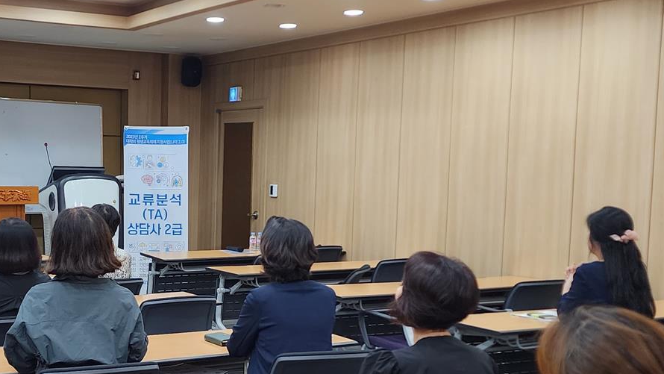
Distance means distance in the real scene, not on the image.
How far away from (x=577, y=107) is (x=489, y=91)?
926 mm

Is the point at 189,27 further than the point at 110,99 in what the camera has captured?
No

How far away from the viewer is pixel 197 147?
11.7 meters

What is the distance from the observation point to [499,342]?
5213 mm

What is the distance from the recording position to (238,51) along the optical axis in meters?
11.2

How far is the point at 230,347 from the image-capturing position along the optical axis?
12.5 feet

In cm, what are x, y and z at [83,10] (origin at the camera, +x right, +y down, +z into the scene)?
(-256, -182, 911)

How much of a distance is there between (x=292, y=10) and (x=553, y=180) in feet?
8.98

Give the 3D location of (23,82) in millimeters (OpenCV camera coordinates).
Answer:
(-3700, -1269, 10454)

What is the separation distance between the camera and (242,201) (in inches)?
442

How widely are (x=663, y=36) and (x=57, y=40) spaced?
647cm

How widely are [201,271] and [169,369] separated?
443cm

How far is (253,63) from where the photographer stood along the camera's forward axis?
36.0 feet

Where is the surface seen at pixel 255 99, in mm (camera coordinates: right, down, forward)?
(-944, -1055, 10935)

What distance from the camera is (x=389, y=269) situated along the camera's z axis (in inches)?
286

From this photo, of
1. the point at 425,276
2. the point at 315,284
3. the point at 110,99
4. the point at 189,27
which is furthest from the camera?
the point at 110,99

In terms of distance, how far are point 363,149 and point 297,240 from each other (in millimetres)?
5761

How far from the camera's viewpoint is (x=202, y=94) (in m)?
11.8

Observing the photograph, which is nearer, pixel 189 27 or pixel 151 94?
pixel 189 27

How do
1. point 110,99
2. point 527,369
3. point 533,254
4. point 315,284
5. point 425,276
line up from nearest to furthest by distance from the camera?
point 425,276 → point 315,284 → point 527,369 → point 533,254 → point 110,99

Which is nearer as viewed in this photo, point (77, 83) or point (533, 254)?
point (533, 254)

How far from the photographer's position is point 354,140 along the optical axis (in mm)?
9573

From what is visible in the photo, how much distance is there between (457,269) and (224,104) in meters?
9.03
